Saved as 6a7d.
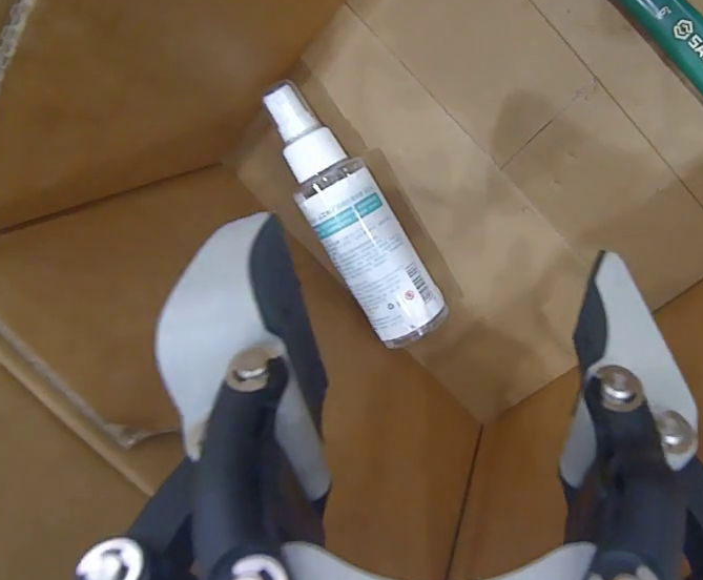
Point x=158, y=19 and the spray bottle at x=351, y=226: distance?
11.7 cm or so.
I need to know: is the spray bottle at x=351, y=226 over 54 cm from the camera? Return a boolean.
false
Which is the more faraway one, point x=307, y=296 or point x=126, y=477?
Point x=307, y=296 lies farther out.
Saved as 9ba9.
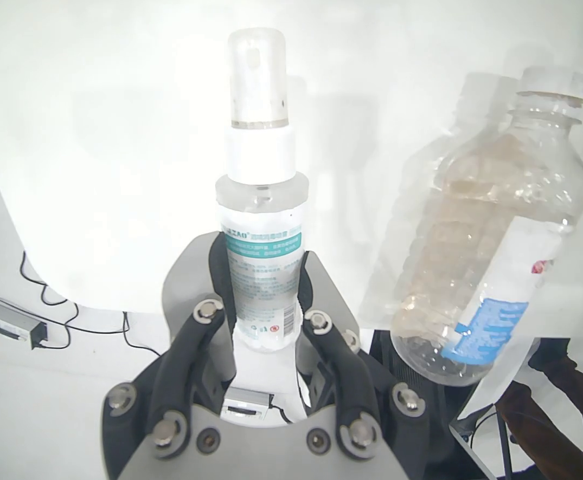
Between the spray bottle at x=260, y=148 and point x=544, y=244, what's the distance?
About 13.6 cm apart.
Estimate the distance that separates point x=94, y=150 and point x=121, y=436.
approx 17.0 cm
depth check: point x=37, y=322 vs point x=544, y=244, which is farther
My answer is point x=37, y=322.
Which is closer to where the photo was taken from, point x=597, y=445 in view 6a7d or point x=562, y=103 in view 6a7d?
That would be point x=597, y=445 in view 6a7d.
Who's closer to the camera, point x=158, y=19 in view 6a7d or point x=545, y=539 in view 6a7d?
Point x=158, y=19 in view 6a7d is closer to the camera.
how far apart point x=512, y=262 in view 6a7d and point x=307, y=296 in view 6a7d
About 11.2 cm, straight-line.
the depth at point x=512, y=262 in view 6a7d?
It's about 25.8 cm away.
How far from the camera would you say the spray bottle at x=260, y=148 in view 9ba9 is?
Roughly 9.3 cm from the viewpoint.
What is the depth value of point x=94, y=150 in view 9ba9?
It's 15.6 cm away.
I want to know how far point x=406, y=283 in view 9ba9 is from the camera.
I'd say 20.8 cm.
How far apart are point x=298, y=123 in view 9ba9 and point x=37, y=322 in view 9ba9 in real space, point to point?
The distance is about 141.5 cm.
